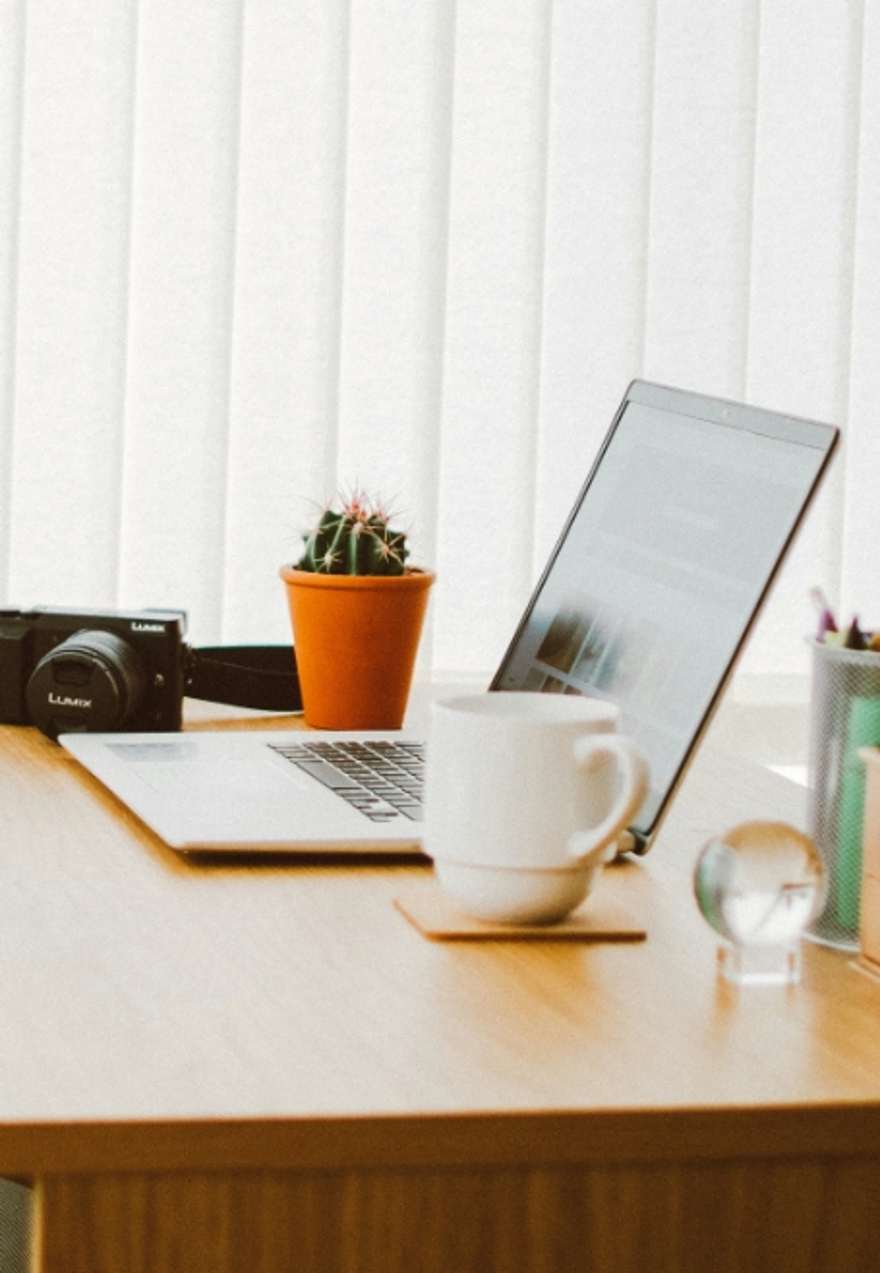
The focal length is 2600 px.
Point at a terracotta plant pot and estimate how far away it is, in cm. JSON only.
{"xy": [356, 645], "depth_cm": 139.8}
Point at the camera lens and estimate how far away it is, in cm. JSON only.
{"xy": [86, 685], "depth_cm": 134.6}
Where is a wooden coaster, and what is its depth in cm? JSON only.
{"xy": [470, 929], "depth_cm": 102.7}
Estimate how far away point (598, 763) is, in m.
1.015
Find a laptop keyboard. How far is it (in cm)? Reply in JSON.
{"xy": [366, 774], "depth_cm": 126.0}
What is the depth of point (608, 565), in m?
1.285
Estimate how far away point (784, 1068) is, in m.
0.916
